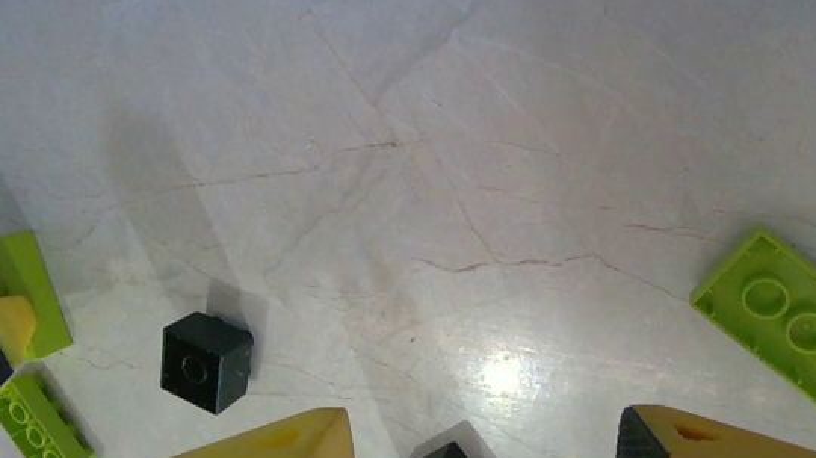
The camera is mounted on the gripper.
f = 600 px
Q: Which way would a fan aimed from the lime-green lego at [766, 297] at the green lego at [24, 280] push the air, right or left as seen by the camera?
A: Left.
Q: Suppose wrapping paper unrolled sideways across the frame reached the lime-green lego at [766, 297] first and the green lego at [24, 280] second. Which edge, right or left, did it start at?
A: Right.
